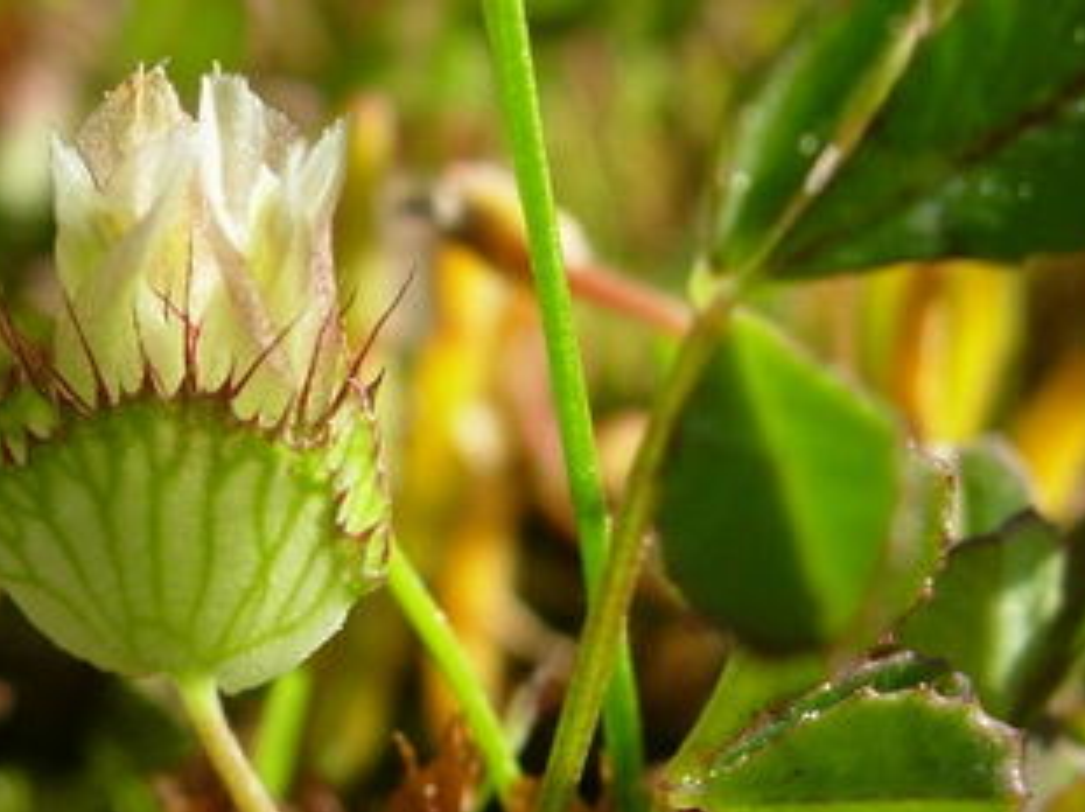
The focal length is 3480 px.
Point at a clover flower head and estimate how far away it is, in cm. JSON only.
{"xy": [180, 400], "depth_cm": 7.0}
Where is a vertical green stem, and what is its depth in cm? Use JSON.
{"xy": [572, 747], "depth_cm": 7.1}
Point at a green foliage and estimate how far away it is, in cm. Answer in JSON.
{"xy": [866, 792], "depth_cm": 7.0}
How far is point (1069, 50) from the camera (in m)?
0.070
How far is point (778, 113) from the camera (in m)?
0.074
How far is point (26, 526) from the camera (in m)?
0.071
